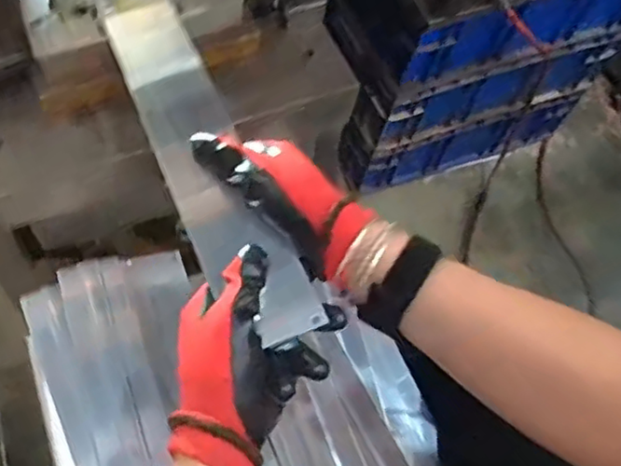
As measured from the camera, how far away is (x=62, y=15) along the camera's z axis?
510 millimetres

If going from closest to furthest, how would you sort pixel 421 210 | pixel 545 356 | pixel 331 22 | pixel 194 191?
pixel 545 356
pixel 194 191
pixel 331 22
pixel 421 210

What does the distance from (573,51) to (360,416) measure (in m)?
0.846

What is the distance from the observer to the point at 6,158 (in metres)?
0.518

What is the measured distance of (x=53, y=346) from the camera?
580 mm

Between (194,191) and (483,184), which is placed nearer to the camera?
(194,191)

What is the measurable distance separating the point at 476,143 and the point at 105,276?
2.964ft

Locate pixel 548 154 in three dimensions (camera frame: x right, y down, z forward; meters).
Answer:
(0.506, -0.175, 1.452)

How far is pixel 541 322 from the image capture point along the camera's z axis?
0.390 m

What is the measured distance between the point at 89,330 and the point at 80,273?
59mm

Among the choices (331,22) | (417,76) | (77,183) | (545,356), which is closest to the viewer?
(545,356)

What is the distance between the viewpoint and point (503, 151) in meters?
1.351

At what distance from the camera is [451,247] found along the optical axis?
138.9cm

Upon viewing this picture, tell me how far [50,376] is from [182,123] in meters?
0.279

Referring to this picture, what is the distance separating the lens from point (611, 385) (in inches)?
14.69

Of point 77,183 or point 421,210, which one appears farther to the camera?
point 421,210

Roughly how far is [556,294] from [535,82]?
0.387 m

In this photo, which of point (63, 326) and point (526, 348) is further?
point (63, 326)

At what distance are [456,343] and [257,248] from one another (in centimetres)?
13.6

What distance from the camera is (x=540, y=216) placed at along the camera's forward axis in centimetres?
135.8

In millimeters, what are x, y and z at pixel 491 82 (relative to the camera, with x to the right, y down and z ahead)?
(322, -275, 1186)

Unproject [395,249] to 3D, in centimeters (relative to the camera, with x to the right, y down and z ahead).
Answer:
(5.1, 0.9, 40.7)

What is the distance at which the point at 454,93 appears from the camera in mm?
1194
